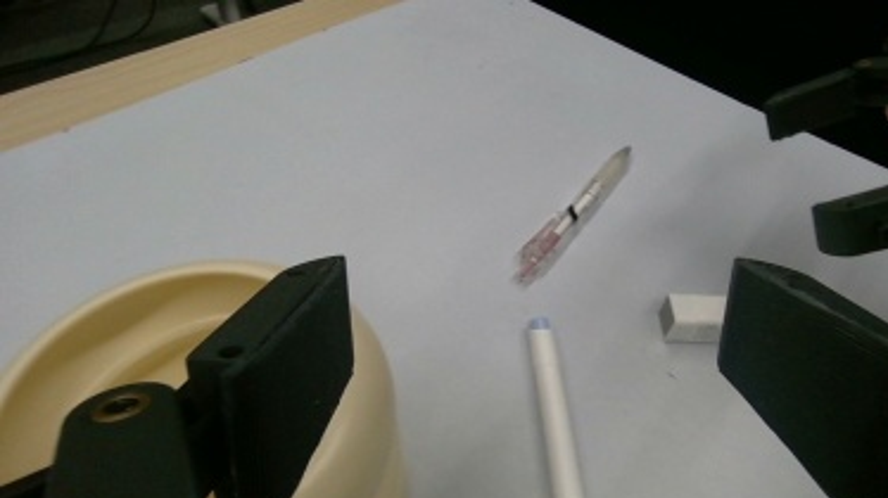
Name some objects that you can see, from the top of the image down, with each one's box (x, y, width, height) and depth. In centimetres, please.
clear pen: [515, 147, 117, 138], 30.1 cm
white eraser: [660, 294, 67, 47], 26.1 cm

